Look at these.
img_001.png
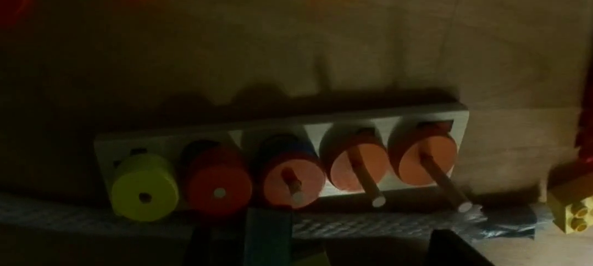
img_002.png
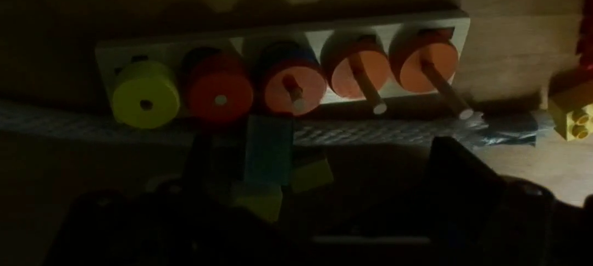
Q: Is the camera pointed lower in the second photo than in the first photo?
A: yes
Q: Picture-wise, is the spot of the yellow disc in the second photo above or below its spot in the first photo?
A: above
